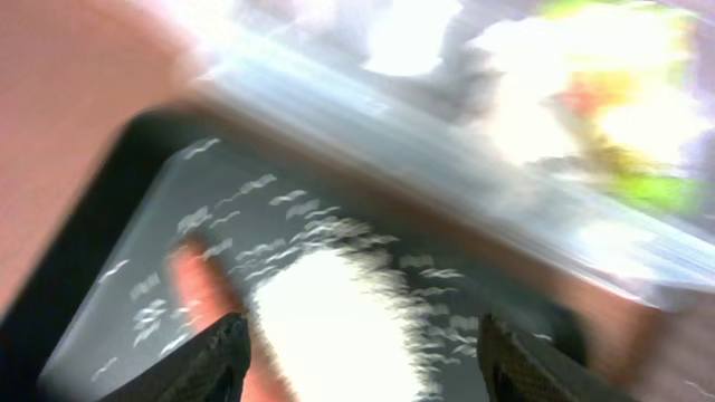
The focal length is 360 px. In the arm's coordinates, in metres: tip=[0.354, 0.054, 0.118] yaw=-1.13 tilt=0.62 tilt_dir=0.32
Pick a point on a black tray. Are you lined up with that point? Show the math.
Black tray: at (174, 172)
Spot straight below the gripper: (338, 289)
Offset right in the image ≈ -0.104 m
Offset up in the image ≈ 0.070 m
Image right, in the arm's axes = (cos(yaw), sin(yaw)) = (cos(-1.13), sin(-1.13)) = (0.427, -0.904)
Image up, in the arm's axes = (-sin(yaw), cos(yaw)) = (0.904, 0.427)
Move = offset right · image right + offset up · image up = -0.104 · (0.427, -0.904) + 0.070 · (0.904, 0.427) = (0.019, 0.124) m
New position = tip + move = (0.354, 0.054) + (0.019, 0.124) = (0.373, 0.178) m
Length of the move = √(0.019² + 0.124²) = 0.125 m
Lined up (within 0.02 m)? 0.125 ≥ 0.02, so no
